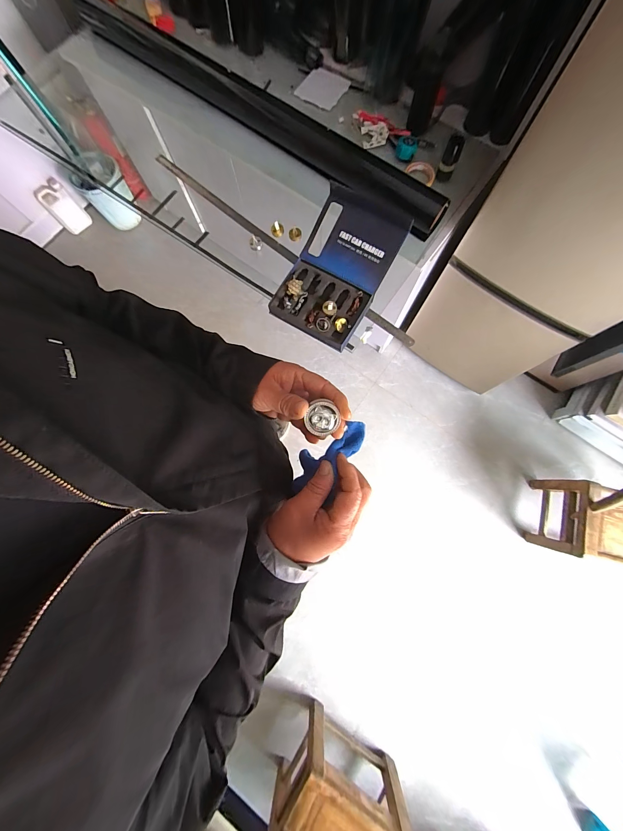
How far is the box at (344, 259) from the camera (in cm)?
79.4
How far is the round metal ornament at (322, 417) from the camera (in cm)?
31.3
